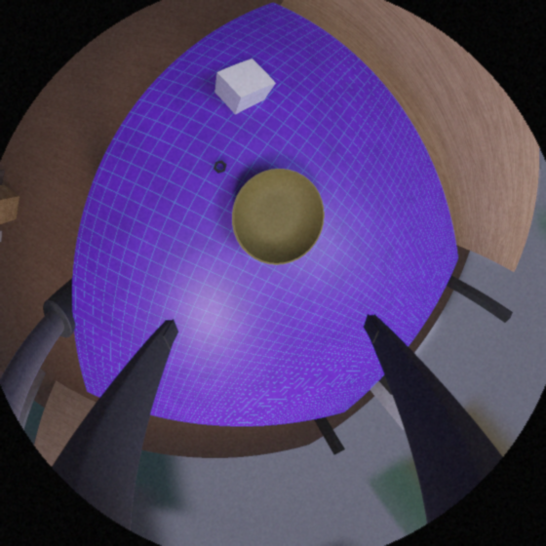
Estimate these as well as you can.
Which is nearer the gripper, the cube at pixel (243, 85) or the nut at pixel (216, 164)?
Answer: closer: the nut
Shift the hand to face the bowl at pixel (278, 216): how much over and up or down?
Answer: Jog 1.5 centimetres to the right and 2.7 centimetres up.
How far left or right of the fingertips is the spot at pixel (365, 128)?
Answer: It comes to 18.3 centimetres to the right.
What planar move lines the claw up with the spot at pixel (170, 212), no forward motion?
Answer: Shift it 13.3 centimetres to the left and 4.8 centimetres up.
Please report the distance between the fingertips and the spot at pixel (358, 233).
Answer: roughly 30.2 centimetres
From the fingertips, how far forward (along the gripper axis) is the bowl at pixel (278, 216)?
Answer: Roughly 19.8 centimetres.
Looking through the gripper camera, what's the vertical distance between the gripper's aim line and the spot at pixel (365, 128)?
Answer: Just 20.8 centimetres up.
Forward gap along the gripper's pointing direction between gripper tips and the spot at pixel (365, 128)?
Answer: 25.8 centimetres or so.
